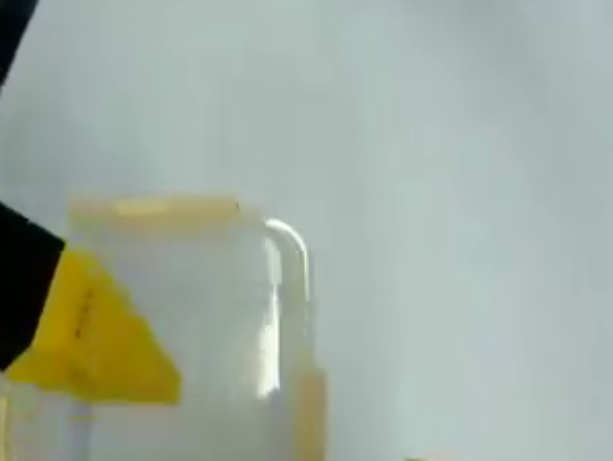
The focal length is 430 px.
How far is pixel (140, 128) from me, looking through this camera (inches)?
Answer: 9.8 inches
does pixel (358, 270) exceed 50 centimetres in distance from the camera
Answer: nope
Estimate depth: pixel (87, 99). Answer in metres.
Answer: 0.259 metres
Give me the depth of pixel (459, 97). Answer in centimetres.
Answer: 27.2 centimetres
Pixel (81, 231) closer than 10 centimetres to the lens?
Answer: nope
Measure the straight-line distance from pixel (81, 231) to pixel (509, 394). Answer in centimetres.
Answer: 25.0 centimetres
